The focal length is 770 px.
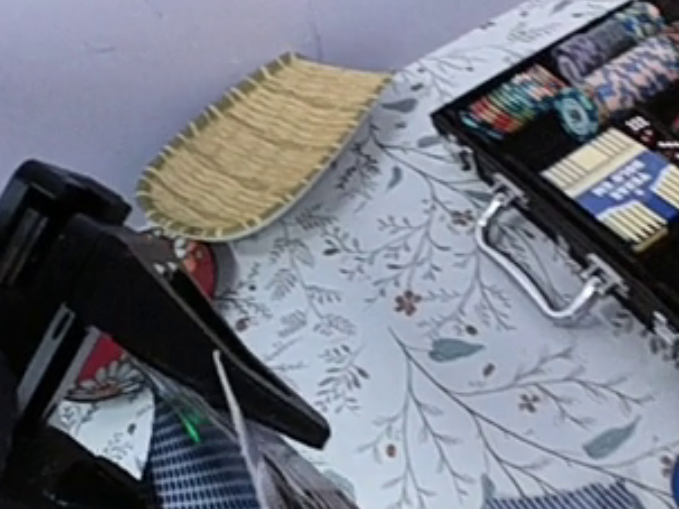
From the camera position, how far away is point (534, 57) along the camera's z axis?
0.544 m

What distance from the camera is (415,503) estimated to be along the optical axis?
38.4cm

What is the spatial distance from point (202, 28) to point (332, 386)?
0.349 metres

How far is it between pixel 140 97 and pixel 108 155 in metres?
0.061

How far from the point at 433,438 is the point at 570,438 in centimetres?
7.5

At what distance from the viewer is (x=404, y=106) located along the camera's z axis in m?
0.619

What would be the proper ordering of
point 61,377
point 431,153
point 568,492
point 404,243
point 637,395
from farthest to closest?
point 431,153, point 404,243, point 637,395, point 568,492, point 61,377

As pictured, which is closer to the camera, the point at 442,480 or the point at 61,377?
the point at 61,377

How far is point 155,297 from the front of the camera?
17.6 cm

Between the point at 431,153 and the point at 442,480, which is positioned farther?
the point at 431,153

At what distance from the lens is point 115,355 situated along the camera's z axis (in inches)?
20.58

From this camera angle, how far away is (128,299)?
17.5 cm

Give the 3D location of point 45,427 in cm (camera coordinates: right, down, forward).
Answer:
(-9.2, 5.3, 22.2)

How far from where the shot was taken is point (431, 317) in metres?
0.465

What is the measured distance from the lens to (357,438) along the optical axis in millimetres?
423

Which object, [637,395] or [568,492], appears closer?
[568,492]

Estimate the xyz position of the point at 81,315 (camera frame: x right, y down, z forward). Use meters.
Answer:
(-0.061, 0.014, 0.173)

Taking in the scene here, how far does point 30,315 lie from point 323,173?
43.8 centimetres

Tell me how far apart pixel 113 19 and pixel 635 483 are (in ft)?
1.699

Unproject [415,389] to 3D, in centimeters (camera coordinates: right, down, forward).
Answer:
(4.4, 7.7, 43.3)

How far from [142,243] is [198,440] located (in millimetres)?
52

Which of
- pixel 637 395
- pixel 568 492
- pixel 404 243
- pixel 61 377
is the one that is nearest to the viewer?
pixel 61 377

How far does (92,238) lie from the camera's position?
17.1 centimetres
